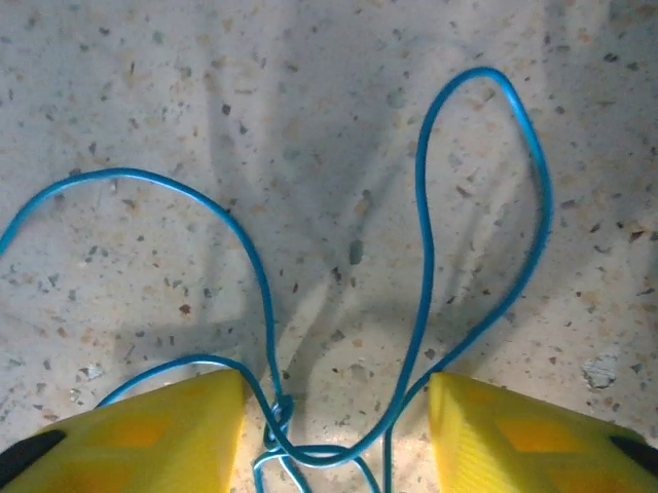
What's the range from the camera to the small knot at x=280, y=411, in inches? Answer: 3.7
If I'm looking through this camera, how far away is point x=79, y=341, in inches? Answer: 3.7
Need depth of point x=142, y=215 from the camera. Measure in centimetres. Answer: 8.8
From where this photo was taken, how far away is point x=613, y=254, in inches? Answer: 3.5
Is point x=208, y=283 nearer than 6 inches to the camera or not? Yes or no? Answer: yes
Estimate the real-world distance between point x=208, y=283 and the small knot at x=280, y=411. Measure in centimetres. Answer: 3.4
